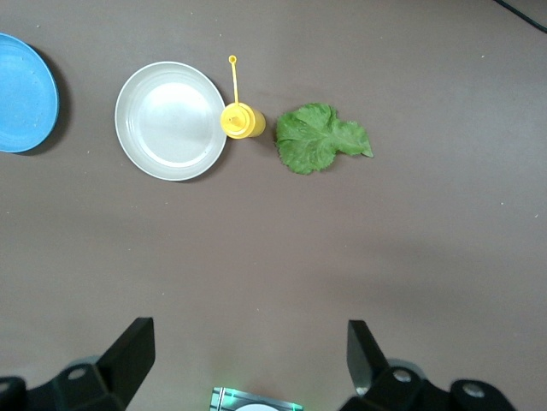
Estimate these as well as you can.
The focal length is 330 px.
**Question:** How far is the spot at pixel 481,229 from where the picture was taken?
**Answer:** About 23.3 inches from the camera.

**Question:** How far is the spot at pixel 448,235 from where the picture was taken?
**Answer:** About 23.5 inches from the camera.

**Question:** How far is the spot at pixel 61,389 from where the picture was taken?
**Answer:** About 3.9 inches from the camera.

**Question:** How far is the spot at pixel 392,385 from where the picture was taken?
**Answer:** About 3.9 inches from the camera.

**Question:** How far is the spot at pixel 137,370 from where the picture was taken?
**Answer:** About 5.2 inches from the camera.

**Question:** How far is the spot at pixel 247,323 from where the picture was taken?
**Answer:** About 26.0 inches from the camera.

